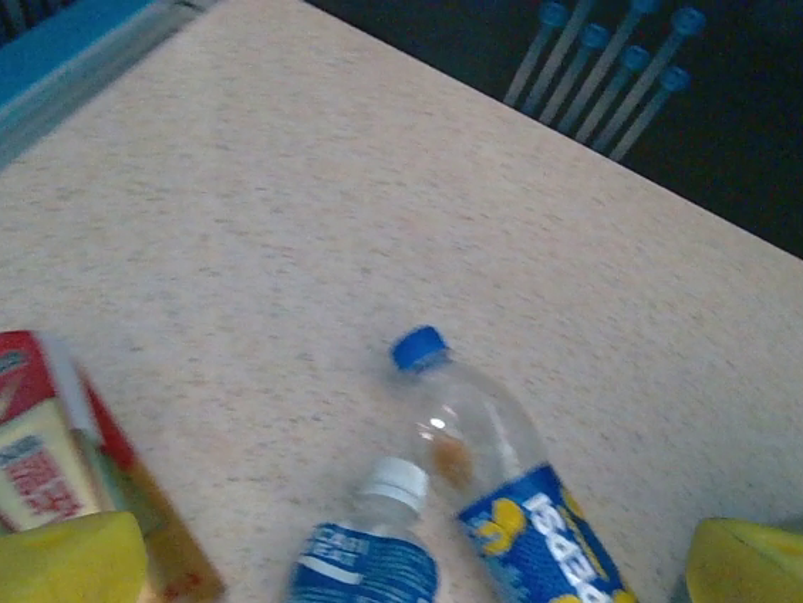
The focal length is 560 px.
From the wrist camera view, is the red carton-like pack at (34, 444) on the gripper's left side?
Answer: yes
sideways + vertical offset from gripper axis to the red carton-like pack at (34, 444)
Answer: left: 0.142 m; down: 0.055 m
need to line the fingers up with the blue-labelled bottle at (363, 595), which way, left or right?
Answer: left
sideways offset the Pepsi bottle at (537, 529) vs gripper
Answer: right: 0.057 m
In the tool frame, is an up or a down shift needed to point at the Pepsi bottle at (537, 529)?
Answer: down
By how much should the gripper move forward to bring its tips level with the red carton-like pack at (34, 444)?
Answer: 0.095 m
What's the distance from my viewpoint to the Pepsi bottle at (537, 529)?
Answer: 0.252 m
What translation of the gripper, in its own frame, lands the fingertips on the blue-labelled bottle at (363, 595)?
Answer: left: 0.019 m; down: 0.112 m; forward: 0.077 m
